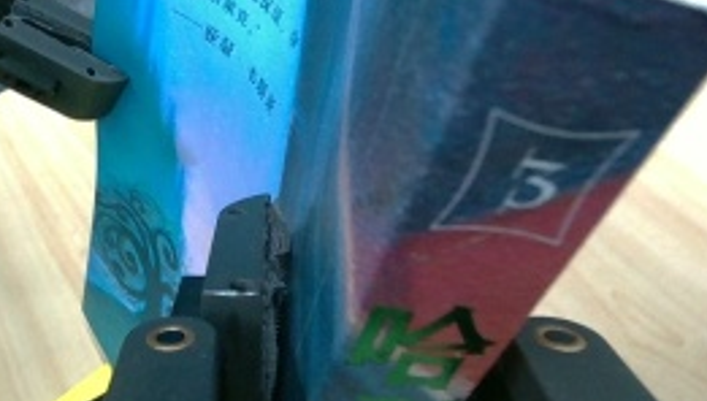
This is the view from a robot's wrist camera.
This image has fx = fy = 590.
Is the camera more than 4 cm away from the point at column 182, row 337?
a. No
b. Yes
b
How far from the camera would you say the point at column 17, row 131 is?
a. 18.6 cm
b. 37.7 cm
b
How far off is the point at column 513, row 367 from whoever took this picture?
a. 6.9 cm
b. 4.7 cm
a
